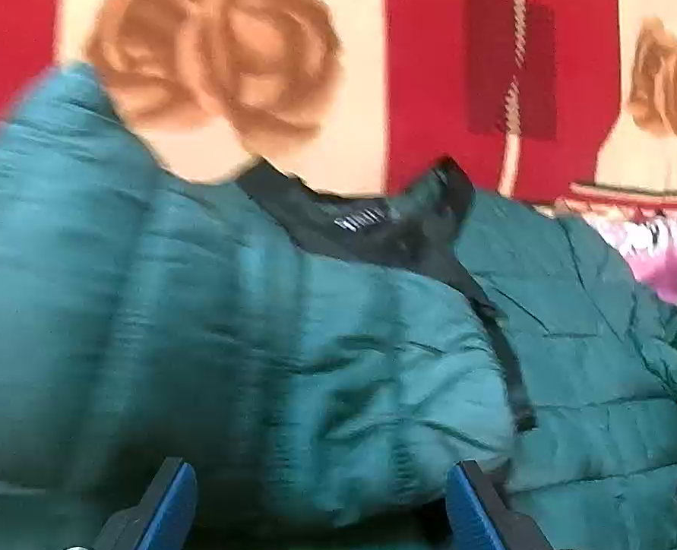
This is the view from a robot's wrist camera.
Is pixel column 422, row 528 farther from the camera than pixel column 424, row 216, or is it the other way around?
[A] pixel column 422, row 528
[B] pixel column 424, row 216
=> B
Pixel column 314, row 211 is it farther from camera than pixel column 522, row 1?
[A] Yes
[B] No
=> B
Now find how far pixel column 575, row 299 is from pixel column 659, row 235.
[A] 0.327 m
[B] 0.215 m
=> B
